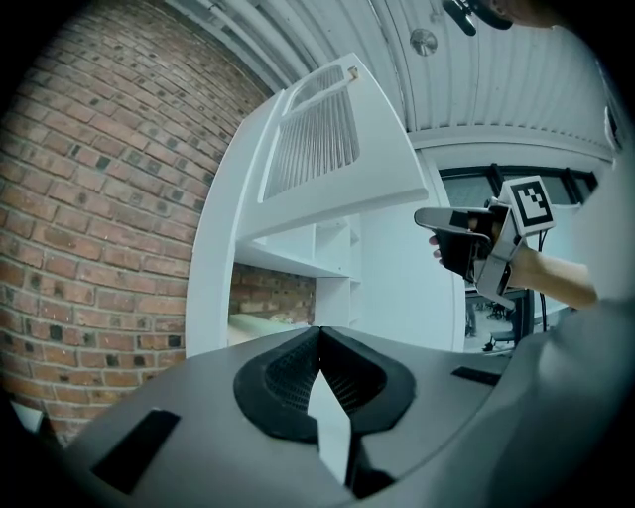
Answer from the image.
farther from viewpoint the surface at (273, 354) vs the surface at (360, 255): The surface at (360, 255)
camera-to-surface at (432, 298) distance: 99.8 centimeters
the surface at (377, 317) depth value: 117.1 centimeters
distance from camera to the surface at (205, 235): 33.6 centimeters
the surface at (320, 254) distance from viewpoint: 95.2 centimeters
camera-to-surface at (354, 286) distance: 108.0 centimeters
